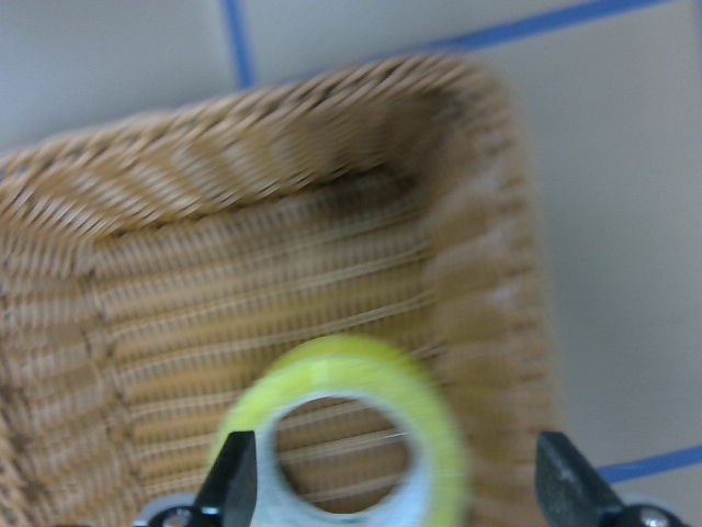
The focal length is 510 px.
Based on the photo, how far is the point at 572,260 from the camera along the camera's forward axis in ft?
0.869

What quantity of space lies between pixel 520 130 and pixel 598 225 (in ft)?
0.210

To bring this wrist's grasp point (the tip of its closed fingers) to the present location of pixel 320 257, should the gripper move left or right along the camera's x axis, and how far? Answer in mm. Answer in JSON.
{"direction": "left", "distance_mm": 30}

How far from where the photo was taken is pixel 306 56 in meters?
0.262

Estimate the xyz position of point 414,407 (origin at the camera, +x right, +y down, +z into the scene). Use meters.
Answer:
(0.025, 0.060, 0.213)

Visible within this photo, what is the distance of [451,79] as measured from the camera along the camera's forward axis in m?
0.193

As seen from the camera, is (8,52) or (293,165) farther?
(8,52)

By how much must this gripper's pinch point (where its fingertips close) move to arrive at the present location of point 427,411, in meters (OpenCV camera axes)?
(0.018, 0.004, 0.054)

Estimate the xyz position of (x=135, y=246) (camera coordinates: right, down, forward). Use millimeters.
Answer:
(-115, -10, 269)

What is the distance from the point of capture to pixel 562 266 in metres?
0.265

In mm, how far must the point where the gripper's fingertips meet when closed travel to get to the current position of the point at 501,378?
79

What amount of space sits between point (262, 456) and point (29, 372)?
119 millimetres

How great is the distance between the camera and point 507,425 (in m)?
0.219

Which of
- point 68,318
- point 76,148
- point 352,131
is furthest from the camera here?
point 68,318

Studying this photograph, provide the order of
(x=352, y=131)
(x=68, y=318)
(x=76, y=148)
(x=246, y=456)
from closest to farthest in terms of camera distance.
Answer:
(x=246, y=456), (x=76, y=148), (x=352, y=131), (x=68, y=318)

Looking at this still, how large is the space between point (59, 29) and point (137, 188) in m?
0.117

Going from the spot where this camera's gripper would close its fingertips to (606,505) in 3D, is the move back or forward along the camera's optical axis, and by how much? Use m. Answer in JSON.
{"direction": "back", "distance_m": 0.050}

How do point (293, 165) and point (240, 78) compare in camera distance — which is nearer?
point (293, 165)

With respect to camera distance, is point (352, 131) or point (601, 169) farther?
point (601, 169)

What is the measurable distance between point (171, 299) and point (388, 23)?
182 millimetres

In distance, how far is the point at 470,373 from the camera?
0.245 m

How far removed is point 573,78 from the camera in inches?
10.20

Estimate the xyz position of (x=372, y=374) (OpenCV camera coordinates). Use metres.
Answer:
(0.008, 0.046, 0.213)

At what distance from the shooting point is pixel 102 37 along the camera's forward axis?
26.3 centimetres

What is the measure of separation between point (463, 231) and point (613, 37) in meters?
0.132

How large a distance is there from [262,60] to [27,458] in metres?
0.217

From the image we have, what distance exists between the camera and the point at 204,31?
0.262 m
